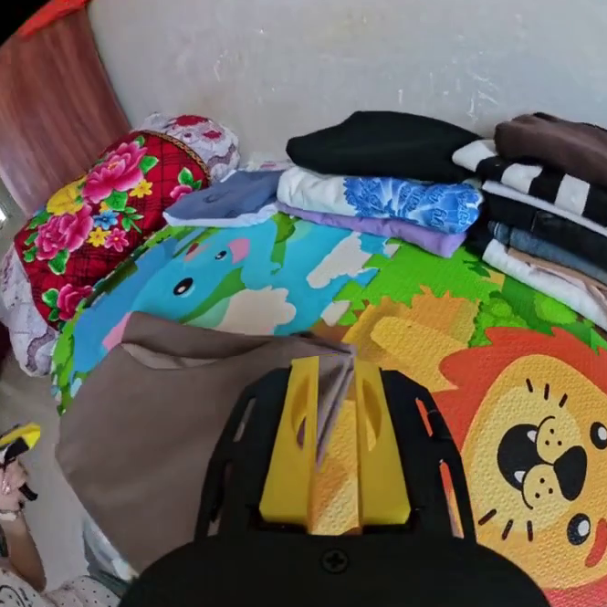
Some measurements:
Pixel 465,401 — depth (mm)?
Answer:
Its depth is about 227 millimetres.
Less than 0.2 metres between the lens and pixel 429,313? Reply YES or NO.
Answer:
NO.
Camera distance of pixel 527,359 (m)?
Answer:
0.237 metres or so.
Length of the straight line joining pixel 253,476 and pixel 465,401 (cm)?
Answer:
Close to 26.0 centimetres.
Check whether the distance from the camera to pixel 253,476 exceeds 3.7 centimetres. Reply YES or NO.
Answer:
YES.
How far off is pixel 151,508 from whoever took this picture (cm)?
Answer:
About 21.5 centimetres.
